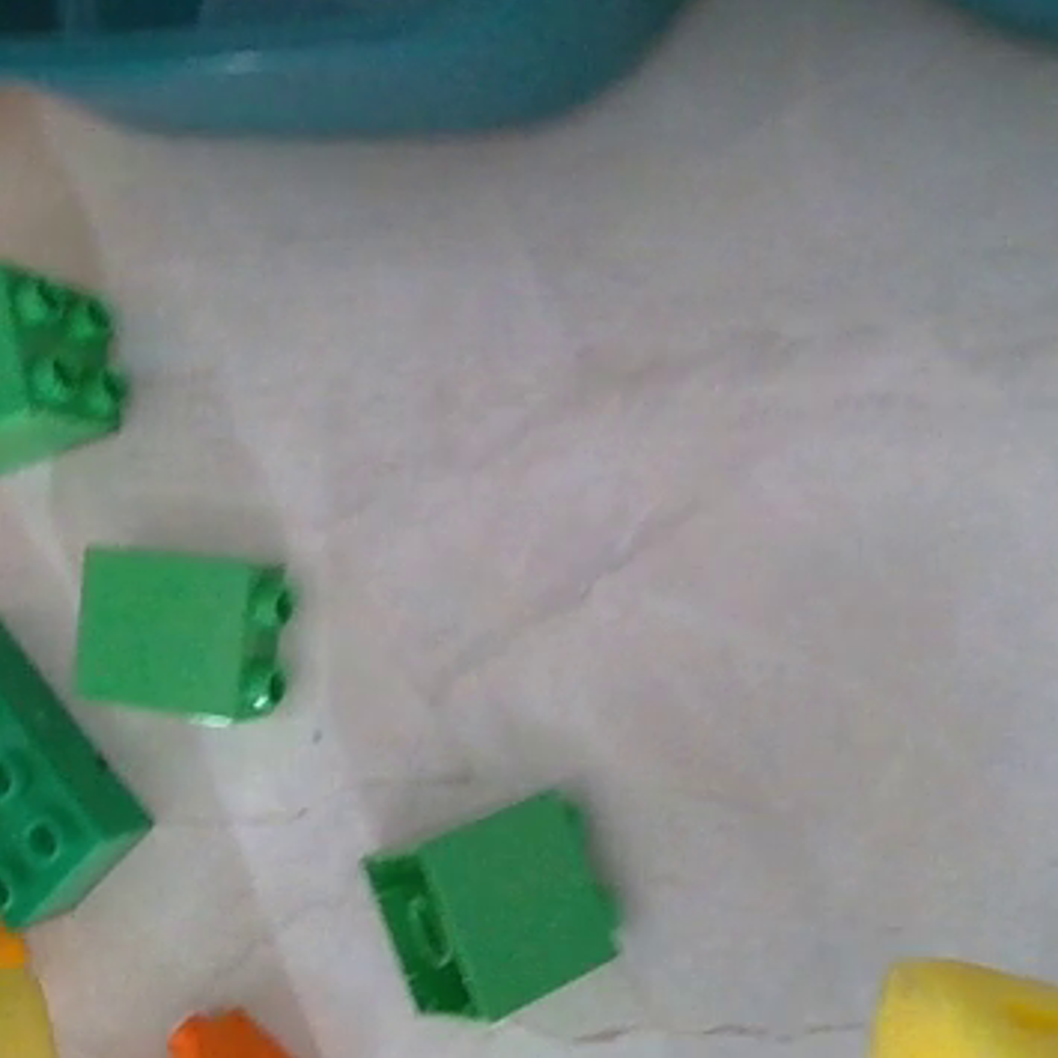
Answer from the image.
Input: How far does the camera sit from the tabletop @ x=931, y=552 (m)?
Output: 0.200
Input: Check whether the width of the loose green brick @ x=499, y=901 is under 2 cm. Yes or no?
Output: No
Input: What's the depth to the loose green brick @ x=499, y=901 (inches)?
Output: 7.8
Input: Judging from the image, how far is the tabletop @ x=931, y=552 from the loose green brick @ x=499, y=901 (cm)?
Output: 9.5
